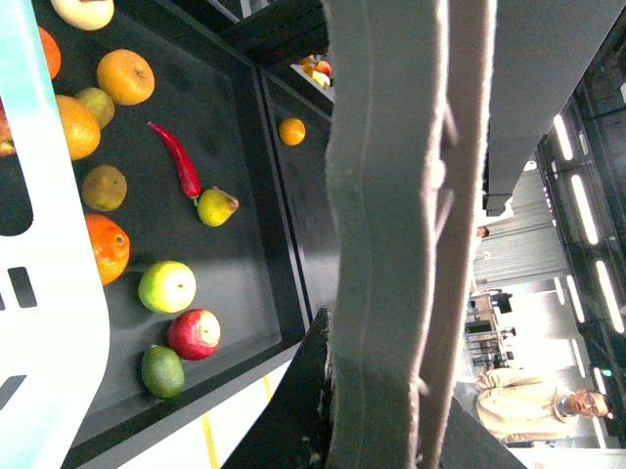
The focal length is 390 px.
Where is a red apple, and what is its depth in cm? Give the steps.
Location: (194, 334)
Opposite edges: (167, 334), (220, 334)
Span in pixels = 220 - 167 = 53 px
Physical span: about 7.9 cm
Depth = focal length * physical span / span in pixels = 390 * 7.9 / 53 = 58.1 cm
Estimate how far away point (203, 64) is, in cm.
88.0
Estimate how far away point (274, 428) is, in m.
0.06
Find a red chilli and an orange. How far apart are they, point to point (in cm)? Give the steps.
Red chilli: at (188, 176), depth: about 70.5 cm
Orange: at (110, 239), depth: about 47.3 cm
Gap across the image: about 11.6 cm
Depth gap = 70.5 - 47.3 = 23.2 cm
Total distance = sqrt(gap across the image^2 + depth gap^2) = sqrt(11.6^2 + 23.2^2) = 25.9 cm
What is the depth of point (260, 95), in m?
0.97
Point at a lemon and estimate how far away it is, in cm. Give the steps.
Location: (216, 205)
Opposite edges: (202, 220), (226, 193)
Span in pixels = sqrt((226 - 202)^2 + (220 - 193)^2) = 36 px
Physical span: about 6.7 cm
Depth = focal length * physical span / span in pixels = 390 * 6.7 / 36 = 72.6 cm
